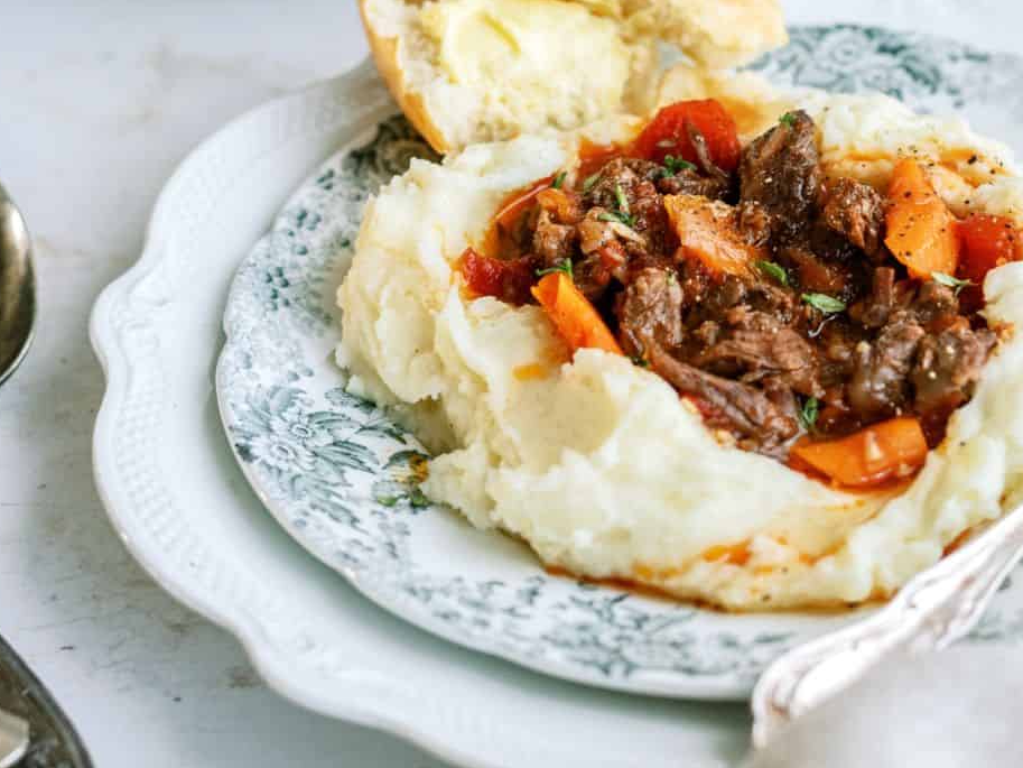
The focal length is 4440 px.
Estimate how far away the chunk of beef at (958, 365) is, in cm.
88.5
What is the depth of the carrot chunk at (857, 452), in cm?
87.7
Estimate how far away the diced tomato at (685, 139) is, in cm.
95.3
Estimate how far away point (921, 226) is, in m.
0.915
